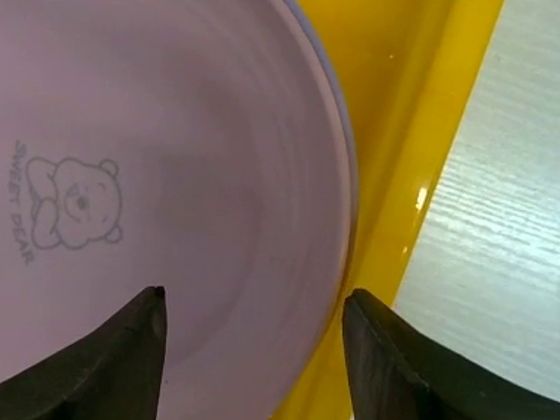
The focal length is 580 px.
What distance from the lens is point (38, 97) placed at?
19.5 cm

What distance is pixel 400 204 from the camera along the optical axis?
0.158m

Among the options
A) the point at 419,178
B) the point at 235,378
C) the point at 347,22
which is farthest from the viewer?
the point at 347,22

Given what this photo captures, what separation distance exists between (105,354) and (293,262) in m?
0.087

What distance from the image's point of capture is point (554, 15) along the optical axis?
0.204 meters

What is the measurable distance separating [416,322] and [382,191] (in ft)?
0.260

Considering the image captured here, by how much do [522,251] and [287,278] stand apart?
9.4 cm

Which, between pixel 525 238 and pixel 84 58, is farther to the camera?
pixel 525 238

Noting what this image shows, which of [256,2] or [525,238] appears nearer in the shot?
[256,2]

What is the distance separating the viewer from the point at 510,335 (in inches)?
8.53

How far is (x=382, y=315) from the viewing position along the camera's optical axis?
0.398 feet

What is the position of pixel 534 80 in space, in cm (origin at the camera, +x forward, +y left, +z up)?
(20.7, -9.0, 4.6)

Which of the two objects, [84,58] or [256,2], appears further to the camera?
[84,58]

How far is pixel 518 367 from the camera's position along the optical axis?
217mm

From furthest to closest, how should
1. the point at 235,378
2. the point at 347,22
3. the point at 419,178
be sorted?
the point at 347,22, the point at 235,378, the point at 419,178

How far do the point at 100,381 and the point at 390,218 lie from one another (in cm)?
9.5

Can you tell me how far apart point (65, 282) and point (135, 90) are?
7.2cm

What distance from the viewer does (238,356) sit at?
0.185 meters

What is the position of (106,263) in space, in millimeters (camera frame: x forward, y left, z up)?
(200, 61, -19)

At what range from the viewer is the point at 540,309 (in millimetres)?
214

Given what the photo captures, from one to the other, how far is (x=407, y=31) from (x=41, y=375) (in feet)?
0.556

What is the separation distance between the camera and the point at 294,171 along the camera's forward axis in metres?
0.175

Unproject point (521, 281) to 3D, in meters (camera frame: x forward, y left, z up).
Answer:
(0.214, -0.089, -0.026)
